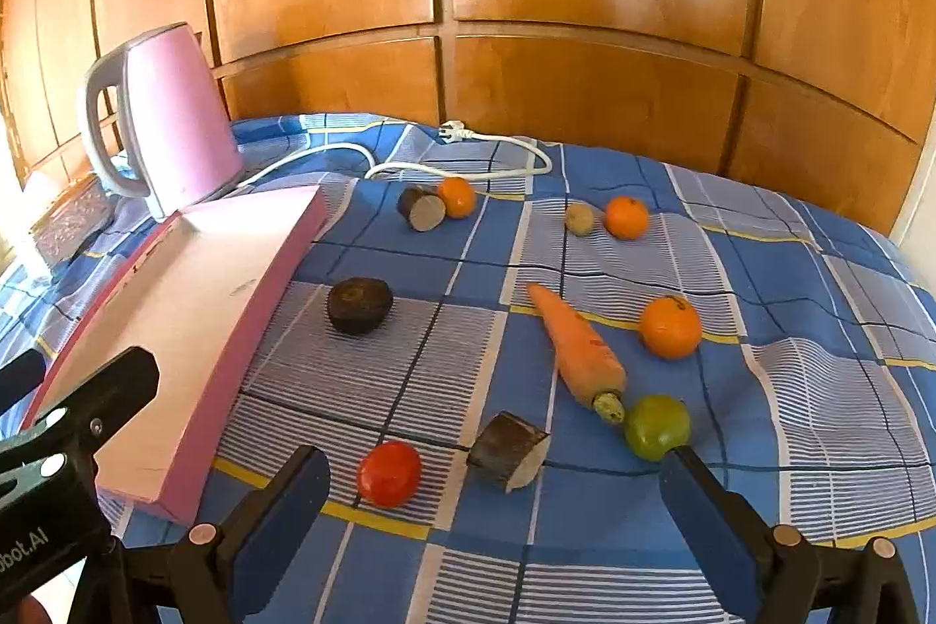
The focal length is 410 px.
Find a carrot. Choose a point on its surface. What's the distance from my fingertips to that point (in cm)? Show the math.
Where the fingertips would meet: pixel (496, 439), depth ~ 12.9 cm
Carrot: pixel (592, 372), depth ~ 19.6 cm
Forward = object depth - fingertip depth = 19.6 - 12.9 = 6.7 cm
Right of the fingertips ~ 4.8 cm
Down from the fingertips ~ -1.4 cm
Distance = sqrt(forward**2 + right**2 + down**2) = sqrt(6.7**2 + 4.8**2 + (-1.4)**2) = 8.4 cm
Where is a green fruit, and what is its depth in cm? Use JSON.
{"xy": [658, 425], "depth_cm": 17.1}
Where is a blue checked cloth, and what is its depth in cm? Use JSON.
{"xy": [830, 389], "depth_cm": 20.7}
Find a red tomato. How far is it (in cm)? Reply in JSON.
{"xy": [390, 473], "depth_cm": 15.7}
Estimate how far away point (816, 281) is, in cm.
28.2
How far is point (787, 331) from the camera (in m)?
0.240
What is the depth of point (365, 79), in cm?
45.4
